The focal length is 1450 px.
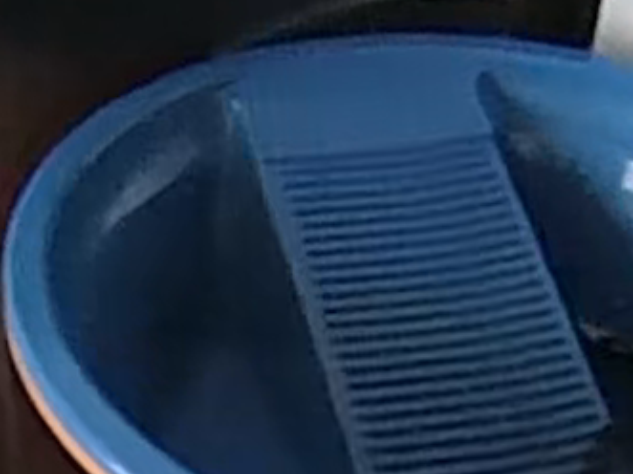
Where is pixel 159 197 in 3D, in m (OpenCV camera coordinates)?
(-0.091, -0.023, 0.843)

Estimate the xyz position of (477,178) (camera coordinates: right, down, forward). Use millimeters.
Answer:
(100, -37, 927)

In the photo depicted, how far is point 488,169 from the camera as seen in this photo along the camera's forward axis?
0.93m

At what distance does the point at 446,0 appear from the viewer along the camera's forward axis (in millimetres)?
1022

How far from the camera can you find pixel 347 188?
893 mm

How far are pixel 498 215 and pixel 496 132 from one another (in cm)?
5.5

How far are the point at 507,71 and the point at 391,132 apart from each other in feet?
0.32

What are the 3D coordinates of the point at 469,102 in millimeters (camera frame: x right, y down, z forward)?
(96, -86, 939)

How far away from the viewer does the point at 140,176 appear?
0.83m

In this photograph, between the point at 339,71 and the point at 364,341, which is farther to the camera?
the point at 339,71

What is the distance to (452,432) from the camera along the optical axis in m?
0.83

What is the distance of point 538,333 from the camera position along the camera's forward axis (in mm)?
880

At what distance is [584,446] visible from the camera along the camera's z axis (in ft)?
2.72

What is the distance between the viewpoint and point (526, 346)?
87.1cm

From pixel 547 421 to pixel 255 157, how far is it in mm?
228

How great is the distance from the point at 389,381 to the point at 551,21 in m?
0.35

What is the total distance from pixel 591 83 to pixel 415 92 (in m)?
0.11

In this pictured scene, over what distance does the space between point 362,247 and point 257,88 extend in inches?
4.63

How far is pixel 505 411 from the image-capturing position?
83.7 cm
